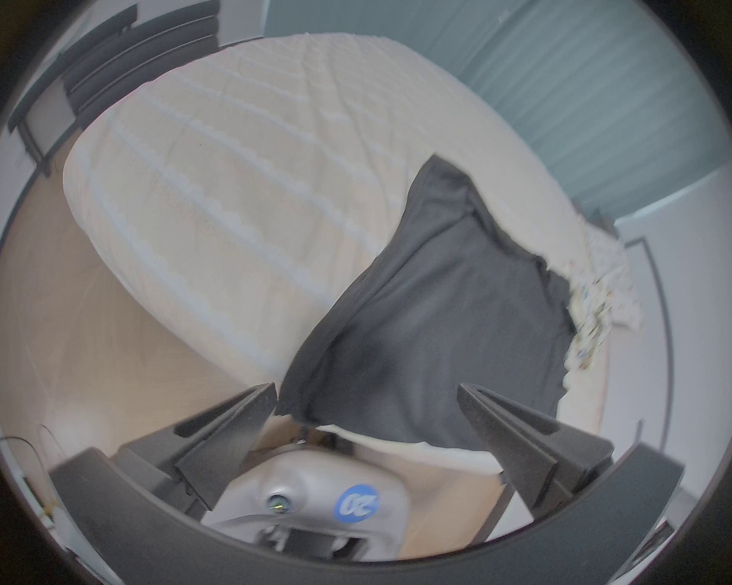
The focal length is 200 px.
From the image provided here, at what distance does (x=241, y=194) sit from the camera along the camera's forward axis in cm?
17.3

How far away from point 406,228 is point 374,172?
0.091 metres

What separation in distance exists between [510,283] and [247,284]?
0.386 m

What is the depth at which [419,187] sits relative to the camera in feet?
0.868

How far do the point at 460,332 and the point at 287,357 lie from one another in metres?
0.202

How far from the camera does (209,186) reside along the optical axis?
16.0cm

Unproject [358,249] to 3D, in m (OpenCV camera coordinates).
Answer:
(-0.008, -0.045, 0.207)

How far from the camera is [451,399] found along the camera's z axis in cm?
20.8

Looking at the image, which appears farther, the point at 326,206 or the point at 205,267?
the point at 326,206

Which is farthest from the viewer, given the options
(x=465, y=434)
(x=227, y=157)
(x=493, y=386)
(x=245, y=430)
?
(x=493, y=386)

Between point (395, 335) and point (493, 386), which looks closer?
point (395, 335)

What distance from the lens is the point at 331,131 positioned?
0.761 feet

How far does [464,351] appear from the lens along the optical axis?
0.229m

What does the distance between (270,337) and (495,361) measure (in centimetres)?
29.5

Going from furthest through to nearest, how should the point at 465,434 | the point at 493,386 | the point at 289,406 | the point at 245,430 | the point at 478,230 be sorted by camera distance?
the point at 478,230
the point at 493,386
the point at 465,434
the point at 289,406
the point at 245,430

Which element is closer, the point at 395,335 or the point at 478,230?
the point at 395,335

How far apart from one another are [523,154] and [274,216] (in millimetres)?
1060

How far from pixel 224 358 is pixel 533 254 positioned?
1.824 ft

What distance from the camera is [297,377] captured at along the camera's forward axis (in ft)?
0.488

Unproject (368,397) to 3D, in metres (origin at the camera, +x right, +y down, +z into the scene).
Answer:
(0.003, 0.099, 0.174)

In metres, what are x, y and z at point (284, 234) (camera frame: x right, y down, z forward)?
(-0.079, -0.057, 0.182)

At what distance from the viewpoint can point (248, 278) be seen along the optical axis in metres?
0.162

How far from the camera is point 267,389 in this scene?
0.278 feet
